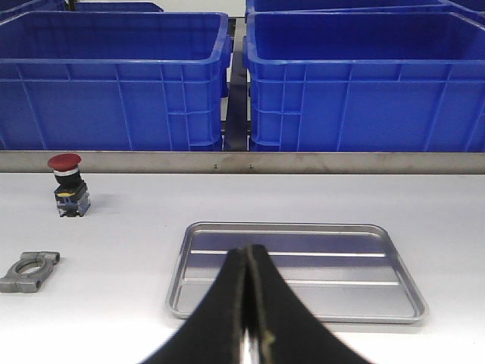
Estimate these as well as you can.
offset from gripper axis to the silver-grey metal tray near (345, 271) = 0.105 metres to the right and 0.161 metres down
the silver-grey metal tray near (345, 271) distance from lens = 0.389 metres
